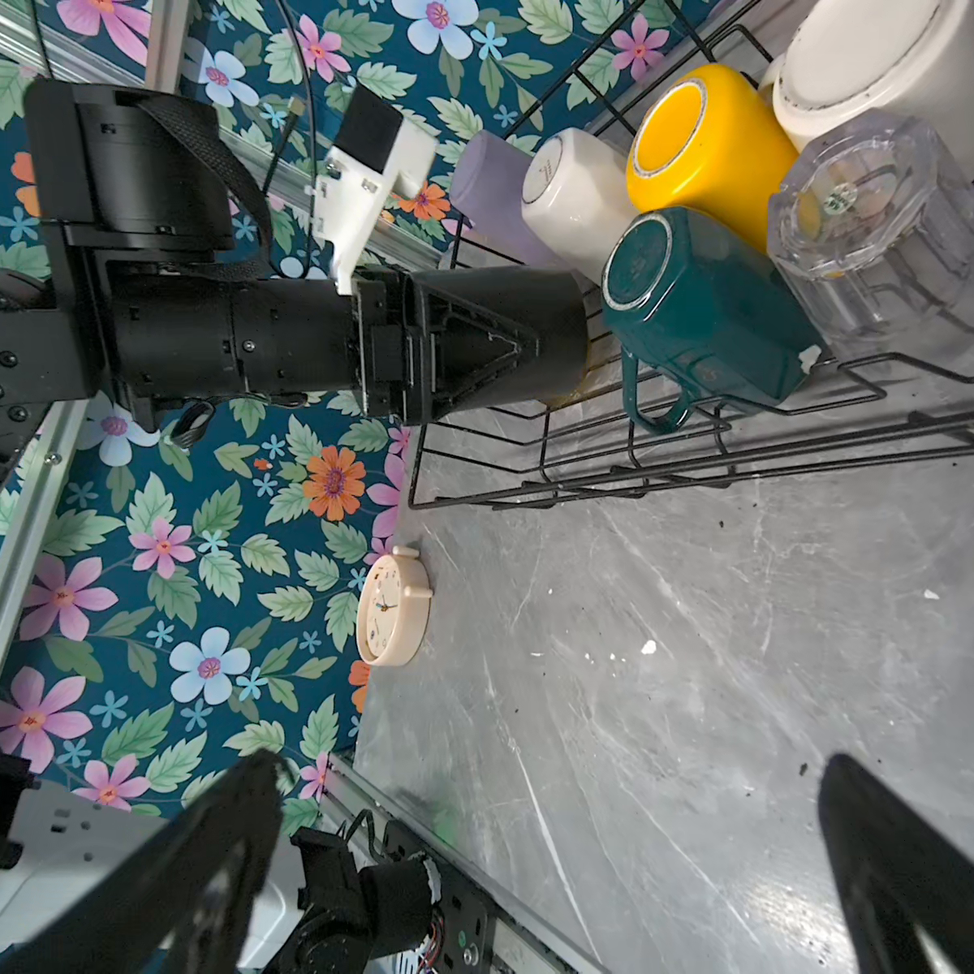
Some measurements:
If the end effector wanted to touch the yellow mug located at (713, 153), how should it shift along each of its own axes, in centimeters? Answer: Right 9.1 cm, then up 9.7 cm, then forward 25.7 cm
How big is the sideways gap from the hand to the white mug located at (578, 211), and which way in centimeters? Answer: Right 3.0 cm
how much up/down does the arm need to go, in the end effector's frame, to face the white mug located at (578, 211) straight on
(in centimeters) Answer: Up 6.7 cm
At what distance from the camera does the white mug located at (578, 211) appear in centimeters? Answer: 37.2 cm
